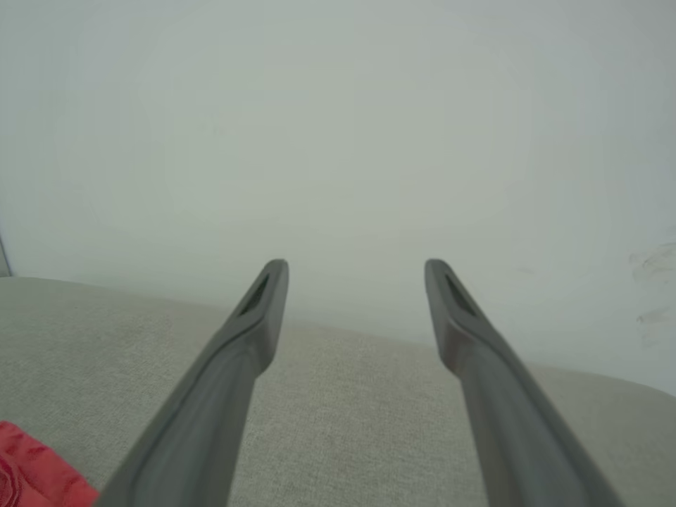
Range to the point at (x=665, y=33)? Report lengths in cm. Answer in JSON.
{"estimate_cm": 41.1}
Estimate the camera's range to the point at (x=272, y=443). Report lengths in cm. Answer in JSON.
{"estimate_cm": 29.3}
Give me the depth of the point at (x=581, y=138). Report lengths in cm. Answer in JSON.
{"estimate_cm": 47.5}
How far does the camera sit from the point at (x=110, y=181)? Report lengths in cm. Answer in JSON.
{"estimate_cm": 73.6}
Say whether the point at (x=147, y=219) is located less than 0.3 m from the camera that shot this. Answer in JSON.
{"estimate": false}
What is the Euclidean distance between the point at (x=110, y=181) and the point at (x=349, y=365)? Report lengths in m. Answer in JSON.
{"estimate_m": 0.660}
